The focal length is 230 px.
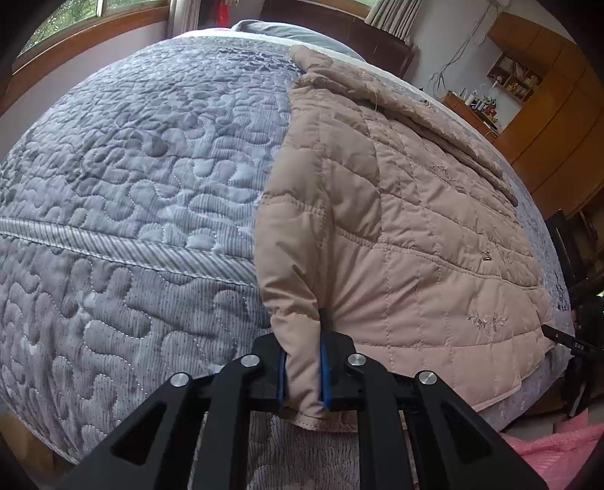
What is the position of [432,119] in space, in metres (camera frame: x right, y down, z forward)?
(0.226, -0.237, 0.302)

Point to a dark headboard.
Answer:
(339, 34)

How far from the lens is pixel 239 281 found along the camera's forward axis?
123mm

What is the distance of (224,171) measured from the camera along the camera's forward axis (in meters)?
0.16

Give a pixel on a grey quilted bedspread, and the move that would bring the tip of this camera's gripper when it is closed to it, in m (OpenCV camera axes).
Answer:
(132, 158), offset (-0.134, -0.112, 0.005)

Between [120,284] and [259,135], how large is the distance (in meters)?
0.16

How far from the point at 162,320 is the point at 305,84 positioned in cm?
30.1

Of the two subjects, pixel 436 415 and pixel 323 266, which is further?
pixel 323 266

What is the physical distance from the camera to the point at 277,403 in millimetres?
64

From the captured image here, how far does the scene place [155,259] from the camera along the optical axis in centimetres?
11.3

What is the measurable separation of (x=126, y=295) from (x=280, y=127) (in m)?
0.18

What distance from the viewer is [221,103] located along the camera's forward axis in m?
0.19

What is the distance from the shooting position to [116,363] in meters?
0.08

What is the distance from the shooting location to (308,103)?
0.639ft

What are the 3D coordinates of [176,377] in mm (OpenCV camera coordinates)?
(-43, 42, 63)

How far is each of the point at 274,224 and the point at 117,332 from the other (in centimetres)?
10.2

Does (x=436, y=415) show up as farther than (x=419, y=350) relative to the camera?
No

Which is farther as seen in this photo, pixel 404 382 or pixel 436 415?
pixel 404 382

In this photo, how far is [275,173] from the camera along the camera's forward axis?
13.2 cm
